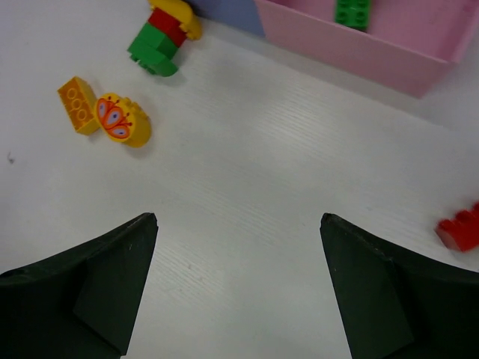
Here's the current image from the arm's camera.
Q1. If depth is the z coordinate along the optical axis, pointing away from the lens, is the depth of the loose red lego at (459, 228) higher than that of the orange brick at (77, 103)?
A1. no

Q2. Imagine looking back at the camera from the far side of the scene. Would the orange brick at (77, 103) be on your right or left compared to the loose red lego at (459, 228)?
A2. right

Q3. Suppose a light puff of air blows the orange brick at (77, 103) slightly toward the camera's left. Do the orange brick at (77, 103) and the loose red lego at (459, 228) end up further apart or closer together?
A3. further apart

